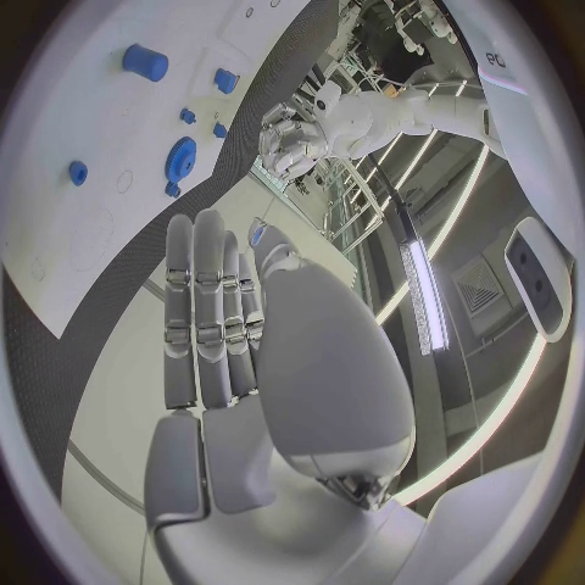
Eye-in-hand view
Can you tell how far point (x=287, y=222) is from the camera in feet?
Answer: 4.3 feet
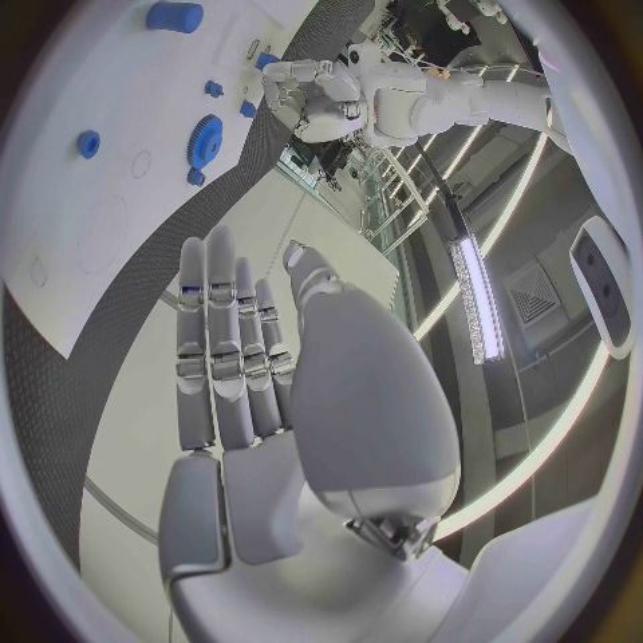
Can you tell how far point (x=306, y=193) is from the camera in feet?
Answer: 3.9 feet
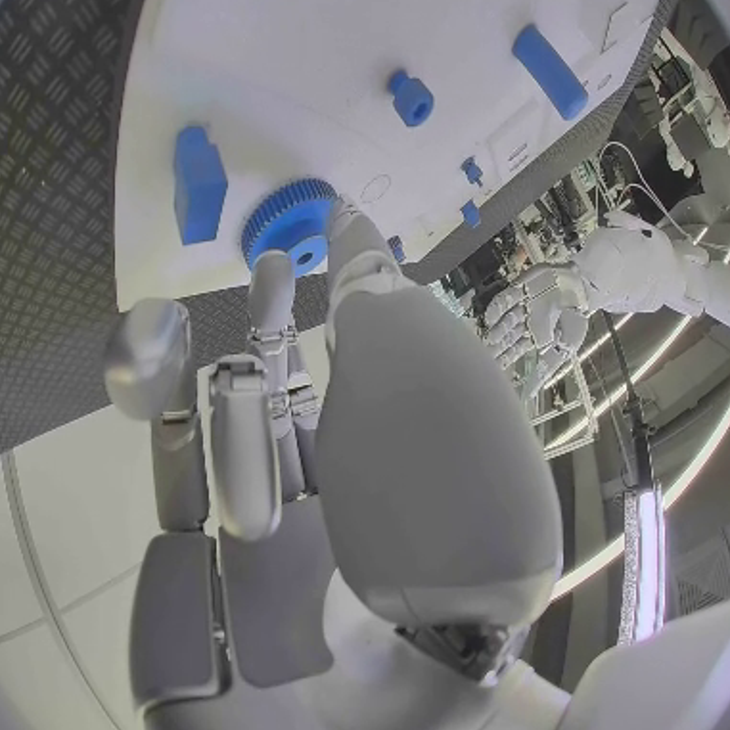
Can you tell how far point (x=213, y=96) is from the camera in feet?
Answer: 0.2 feet
